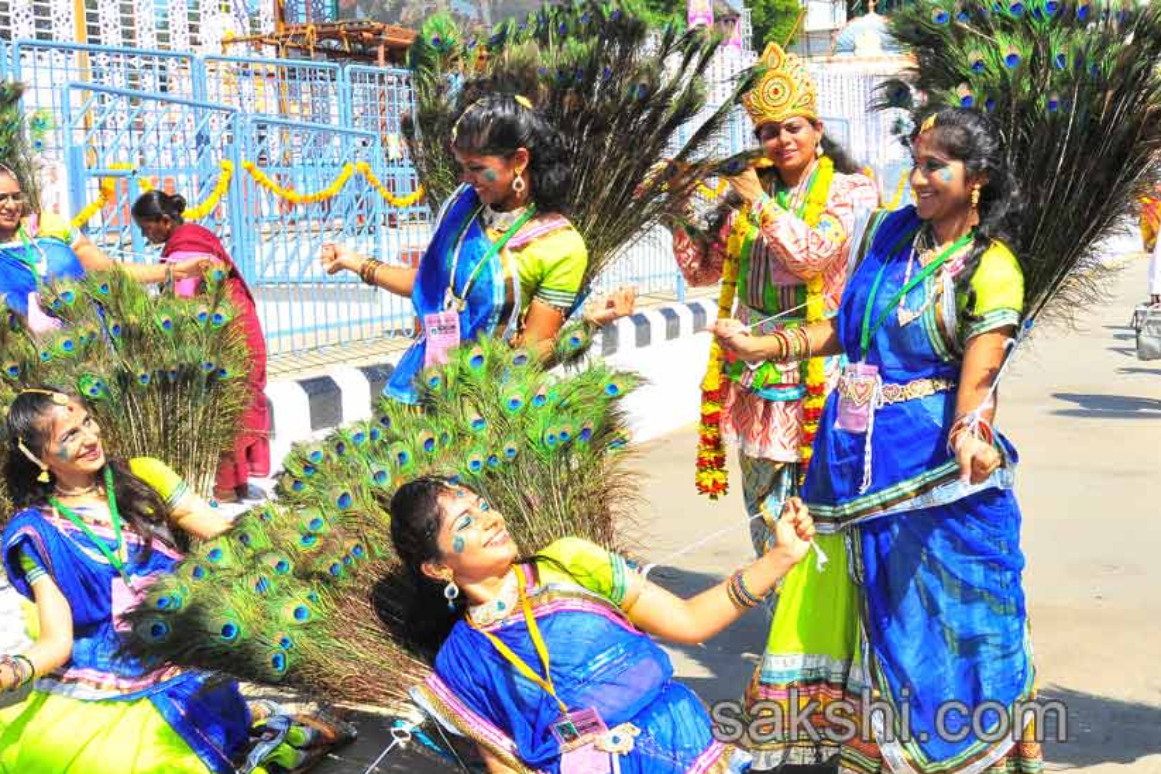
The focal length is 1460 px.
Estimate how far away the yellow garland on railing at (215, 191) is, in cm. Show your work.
Opposite edges: (233, 163), (190, 220)
Physical size ≈ 42.1 cm
Apparent size = √((233 - 190)² + (220 - 163)²) = 71 px
Depth = focal length · physical size / apparent size = 1460 · 42.1 / 71 = 865.7 cm
